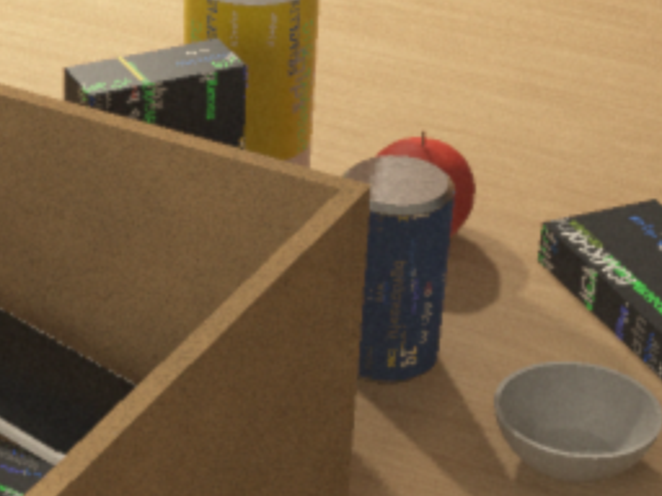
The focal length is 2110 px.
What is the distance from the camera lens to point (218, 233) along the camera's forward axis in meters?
1.055

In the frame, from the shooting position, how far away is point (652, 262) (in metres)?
1.336

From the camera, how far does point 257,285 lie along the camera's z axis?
931 millimetres

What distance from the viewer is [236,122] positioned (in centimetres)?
122.9

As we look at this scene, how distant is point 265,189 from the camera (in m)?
1.029
